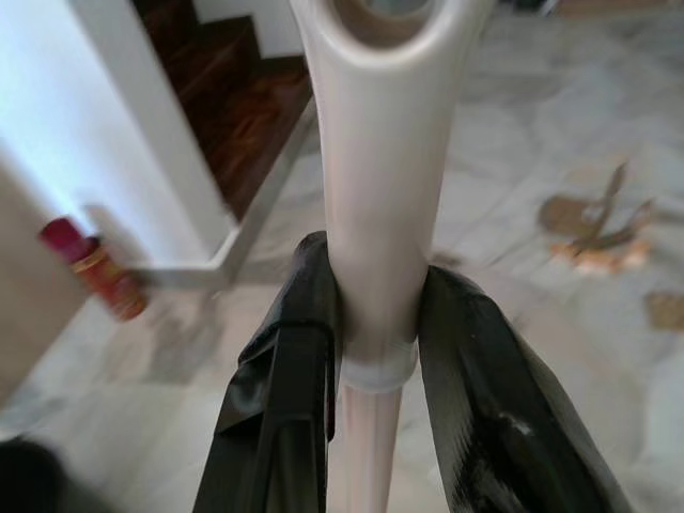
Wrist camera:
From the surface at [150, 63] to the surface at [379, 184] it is 0.996 m.
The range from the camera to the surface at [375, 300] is 0.084 m.
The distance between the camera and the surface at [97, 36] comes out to 0.785 m.
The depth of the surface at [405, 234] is 0.075 m.
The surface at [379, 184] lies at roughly 0.067 m from the camera.
